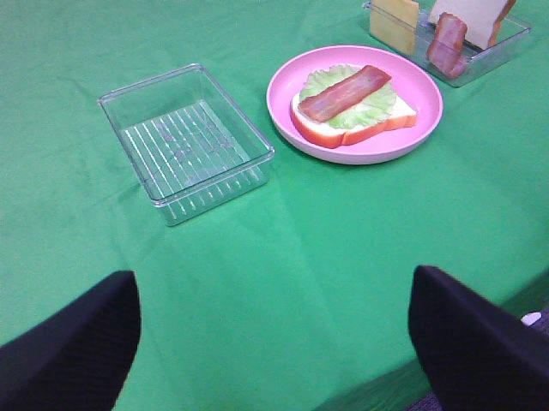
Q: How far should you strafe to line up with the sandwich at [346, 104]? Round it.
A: right by 0.09 meters
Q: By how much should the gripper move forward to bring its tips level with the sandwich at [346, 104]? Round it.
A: 0.41 meters
